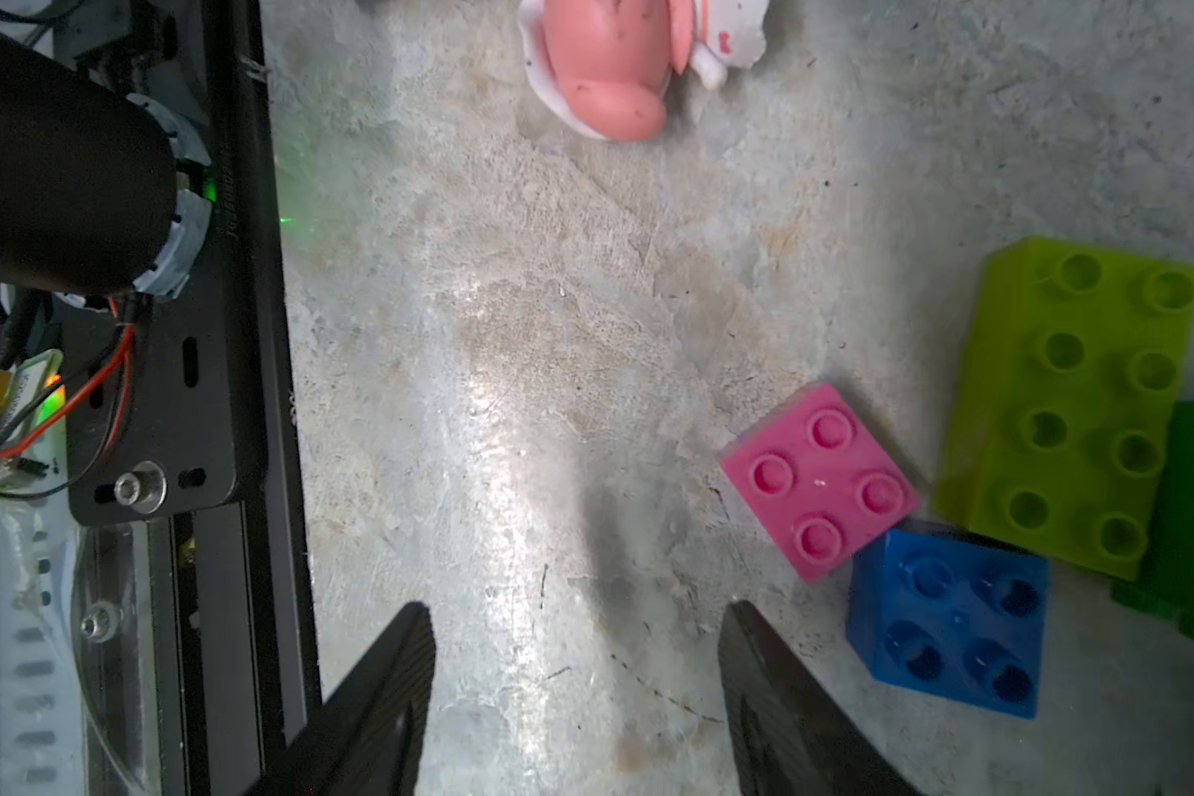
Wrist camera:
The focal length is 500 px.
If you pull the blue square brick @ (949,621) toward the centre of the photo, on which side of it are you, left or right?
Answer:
left
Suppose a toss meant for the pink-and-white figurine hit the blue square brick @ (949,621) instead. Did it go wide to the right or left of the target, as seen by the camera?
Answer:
right
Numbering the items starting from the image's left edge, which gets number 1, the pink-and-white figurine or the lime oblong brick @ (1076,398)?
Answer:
the pink-and-white figurine
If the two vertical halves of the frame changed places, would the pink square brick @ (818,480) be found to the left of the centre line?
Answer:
yes
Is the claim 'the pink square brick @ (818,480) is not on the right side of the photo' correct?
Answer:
no
